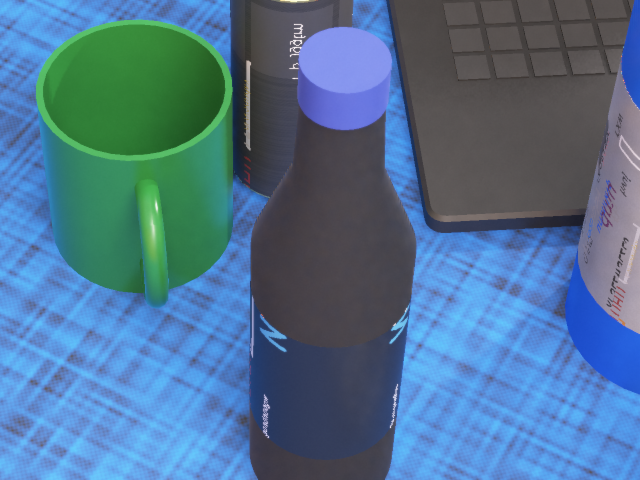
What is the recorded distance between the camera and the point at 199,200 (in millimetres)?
776

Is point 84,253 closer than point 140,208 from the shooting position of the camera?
No

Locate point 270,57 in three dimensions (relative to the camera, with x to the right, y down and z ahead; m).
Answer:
(-0.021, -0.078, 0.770)

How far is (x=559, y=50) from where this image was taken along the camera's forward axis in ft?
2.947

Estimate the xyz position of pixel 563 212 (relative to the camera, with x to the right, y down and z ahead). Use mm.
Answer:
(112, -13, 832)

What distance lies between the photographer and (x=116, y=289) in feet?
2.651

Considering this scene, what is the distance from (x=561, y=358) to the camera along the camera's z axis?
79.3cm

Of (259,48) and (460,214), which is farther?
(460,214)

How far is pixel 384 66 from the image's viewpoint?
579mm

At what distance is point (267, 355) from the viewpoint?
67.3cm

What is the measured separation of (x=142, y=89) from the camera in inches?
32.36

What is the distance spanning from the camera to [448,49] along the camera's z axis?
89.6 centimetres

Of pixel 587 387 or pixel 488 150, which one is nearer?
pixel 587 387

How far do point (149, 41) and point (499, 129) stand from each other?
0.177 m

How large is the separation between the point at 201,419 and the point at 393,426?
9.0 centimetres

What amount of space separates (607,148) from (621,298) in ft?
0.225

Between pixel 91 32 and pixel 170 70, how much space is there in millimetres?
42
